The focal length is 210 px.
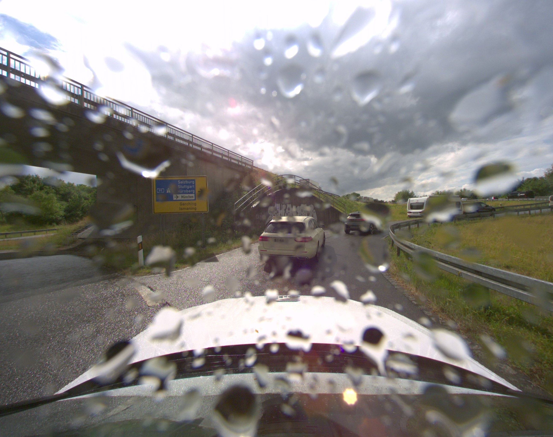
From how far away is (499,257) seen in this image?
6.57 metres

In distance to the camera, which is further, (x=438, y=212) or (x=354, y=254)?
(x=438, y=212)

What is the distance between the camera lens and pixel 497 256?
6844mm

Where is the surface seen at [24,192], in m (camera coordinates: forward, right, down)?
(54.09, -66.84, -6.35)

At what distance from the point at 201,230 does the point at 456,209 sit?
25533mm

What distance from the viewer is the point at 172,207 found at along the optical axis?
10012 mm

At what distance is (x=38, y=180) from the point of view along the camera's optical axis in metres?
62.3

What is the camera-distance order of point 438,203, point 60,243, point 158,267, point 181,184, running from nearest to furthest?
point 158,267
point 181,184
point 60,243
point 438,203

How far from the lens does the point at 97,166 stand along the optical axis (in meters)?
14.8

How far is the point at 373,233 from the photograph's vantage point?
13.7m

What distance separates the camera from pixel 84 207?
164 ft

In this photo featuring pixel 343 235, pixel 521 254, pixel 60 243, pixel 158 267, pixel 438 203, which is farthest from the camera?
pixel 438 203

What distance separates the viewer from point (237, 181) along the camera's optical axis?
1954 cm

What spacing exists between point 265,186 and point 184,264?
12416 millimetres

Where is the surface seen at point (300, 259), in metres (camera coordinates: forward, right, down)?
(5.81, 0.58, 1.16)

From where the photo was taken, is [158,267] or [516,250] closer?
[158,267]

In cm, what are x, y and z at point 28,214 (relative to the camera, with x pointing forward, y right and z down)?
(3880, -4721, -45)

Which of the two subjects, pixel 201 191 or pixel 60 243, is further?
pixel 60 243

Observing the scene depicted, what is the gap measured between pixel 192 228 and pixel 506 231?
780 inches

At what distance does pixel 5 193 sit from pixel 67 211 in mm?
10568

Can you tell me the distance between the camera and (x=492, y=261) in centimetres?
649

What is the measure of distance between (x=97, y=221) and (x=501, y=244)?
30.0 m

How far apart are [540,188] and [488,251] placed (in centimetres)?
8798
